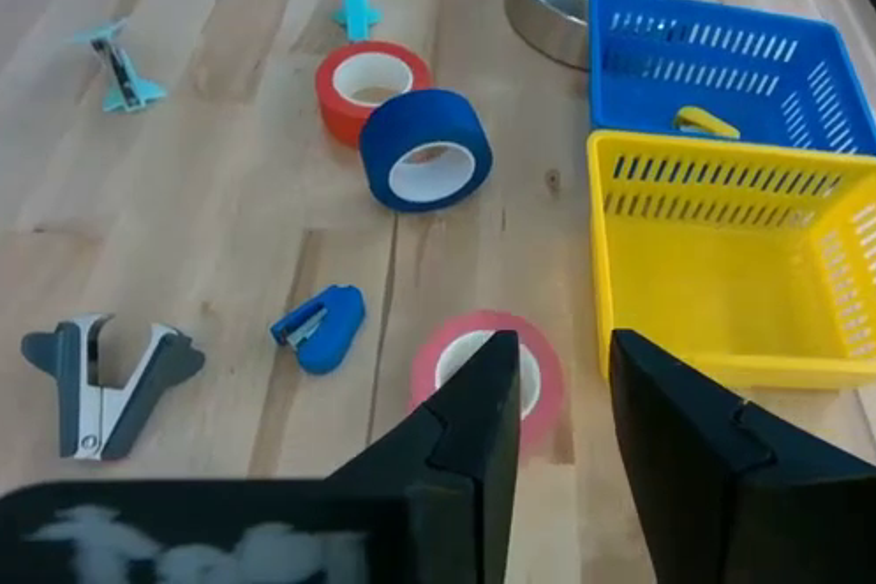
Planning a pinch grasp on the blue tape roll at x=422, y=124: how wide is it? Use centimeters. About 6 cm.
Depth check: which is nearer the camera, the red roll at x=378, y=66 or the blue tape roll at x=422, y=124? The blue tape roll.
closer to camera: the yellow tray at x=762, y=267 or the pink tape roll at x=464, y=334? The pink tape roll.
